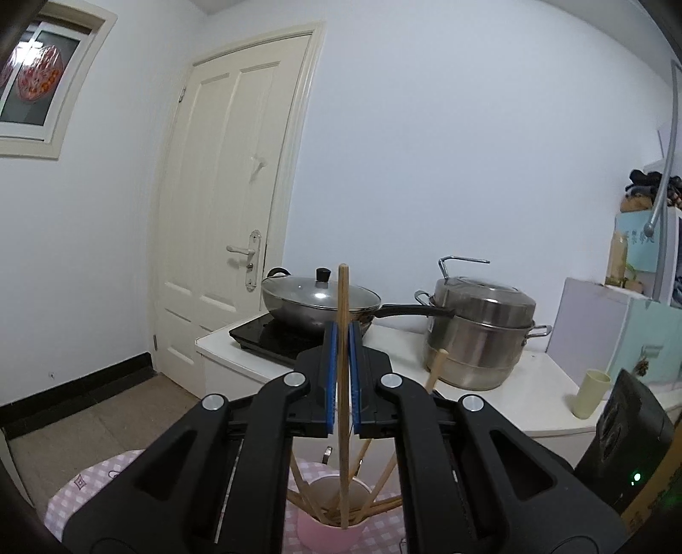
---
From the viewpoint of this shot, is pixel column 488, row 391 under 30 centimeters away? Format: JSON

{"value": false}

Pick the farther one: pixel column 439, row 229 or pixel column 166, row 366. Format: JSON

{"value": "pixel column 166, row 366"}

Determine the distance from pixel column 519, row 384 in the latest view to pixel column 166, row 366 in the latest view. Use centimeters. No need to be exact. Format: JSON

{"value_cm": 179}

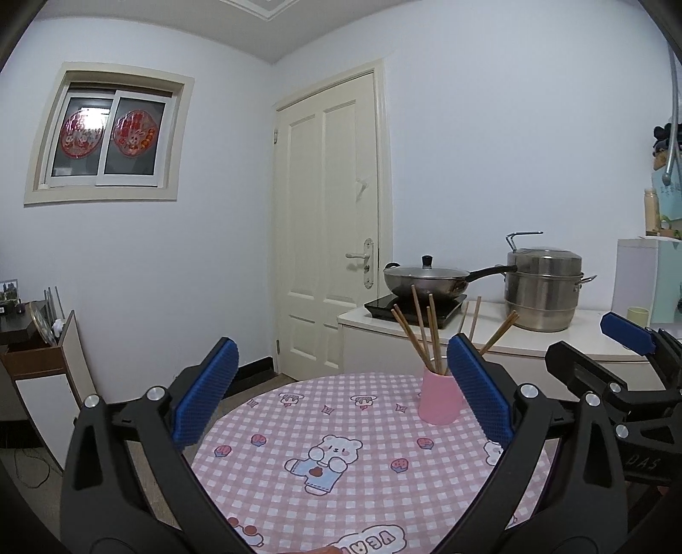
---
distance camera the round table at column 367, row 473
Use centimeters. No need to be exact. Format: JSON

{"value_cm": 28}

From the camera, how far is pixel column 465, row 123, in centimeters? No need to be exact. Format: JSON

{"value_cm": 98}

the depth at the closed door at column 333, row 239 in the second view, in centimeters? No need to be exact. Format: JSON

{"value_cm": 147}

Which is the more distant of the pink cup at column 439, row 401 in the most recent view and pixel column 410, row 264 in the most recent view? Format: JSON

{"value": "pixel column 410, row 264 in the most recent view"}

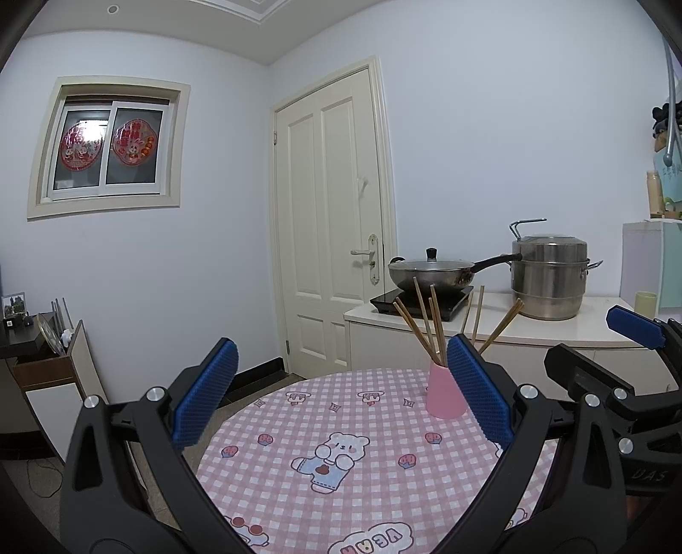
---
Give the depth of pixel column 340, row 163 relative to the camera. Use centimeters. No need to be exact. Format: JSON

{"value_cm": 140}

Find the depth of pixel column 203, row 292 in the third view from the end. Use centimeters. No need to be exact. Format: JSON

{"value_cm": 113}

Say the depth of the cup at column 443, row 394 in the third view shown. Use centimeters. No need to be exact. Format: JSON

{"value_cm": 38}

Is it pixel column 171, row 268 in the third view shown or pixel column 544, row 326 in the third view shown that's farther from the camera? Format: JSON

{"value": "pixel column 171, row 268 in the third view shown"}

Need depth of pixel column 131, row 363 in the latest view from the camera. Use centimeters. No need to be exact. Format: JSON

{"value_cm": 106}

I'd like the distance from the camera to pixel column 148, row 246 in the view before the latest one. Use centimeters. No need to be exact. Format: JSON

{"value_cm": 119}

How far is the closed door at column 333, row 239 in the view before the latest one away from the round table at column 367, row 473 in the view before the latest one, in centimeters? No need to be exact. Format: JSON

{"value_cm": 127}

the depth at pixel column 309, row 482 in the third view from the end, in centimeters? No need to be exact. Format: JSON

{"value_cm": 21}

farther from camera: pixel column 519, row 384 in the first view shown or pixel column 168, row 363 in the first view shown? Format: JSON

{"value": "pixel column 168, row 363 in the first view shown"}

